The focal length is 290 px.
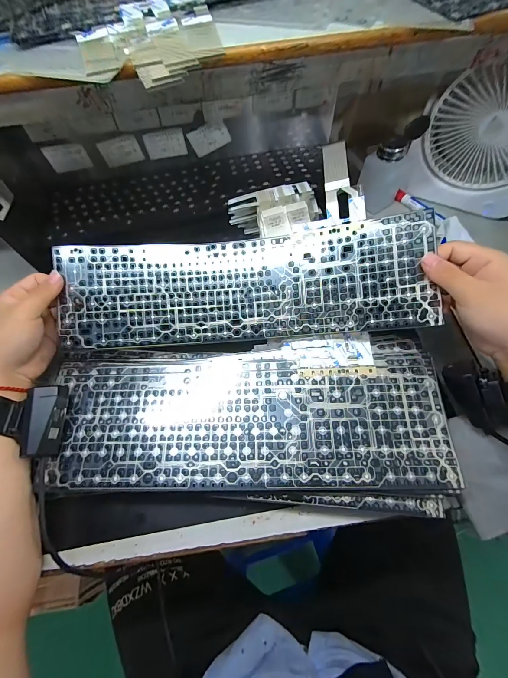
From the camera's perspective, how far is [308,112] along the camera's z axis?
449 mm

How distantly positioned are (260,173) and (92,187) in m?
0.283

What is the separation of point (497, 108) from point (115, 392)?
595 millimetres

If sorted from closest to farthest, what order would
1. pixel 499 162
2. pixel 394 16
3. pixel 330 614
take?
pixel 394 16 < pixel 499 162 < pixel 330 614

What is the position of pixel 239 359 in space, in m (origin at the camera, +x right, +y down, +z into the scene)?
(-0.017, 0.024, 0.339)

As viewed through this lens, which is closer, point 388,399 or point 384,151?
point 388,399

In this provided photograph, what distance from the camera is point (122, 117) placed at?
40.8 cm

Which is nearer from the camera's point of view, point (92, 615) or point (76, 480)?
point (76, 480)

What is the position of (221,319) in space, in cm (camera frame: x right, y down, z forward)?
(-3.9, -2.4, 35.1)

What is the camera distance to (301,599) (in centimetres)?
51.0

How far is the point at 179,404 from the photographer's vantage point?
1.062ft

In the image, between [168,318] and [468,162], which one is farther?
[468,162]

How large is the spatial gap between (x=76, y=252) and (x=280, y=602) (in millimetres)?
650

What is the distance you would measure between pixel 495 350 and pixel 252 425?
256mm

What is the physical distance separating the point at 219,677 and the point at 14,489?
37.4 centimetres

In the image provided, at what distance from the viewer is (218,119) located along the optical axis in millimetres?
432

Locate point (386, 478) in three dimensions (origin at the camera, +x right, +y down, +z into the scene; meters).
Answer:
(0.129, 0.135, 0.280)

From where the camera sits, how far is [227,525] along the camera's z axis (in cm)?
30.1

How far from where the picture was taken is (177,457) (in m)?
0.299

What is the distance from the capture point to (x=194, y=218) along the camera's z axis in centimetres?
41.3

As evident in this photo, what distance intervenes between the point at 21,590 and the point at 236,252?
39.1 centimetres

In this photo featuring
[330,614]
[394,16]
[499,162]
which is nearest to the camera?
[394,16]

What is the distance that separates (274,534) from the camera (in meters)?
0.295
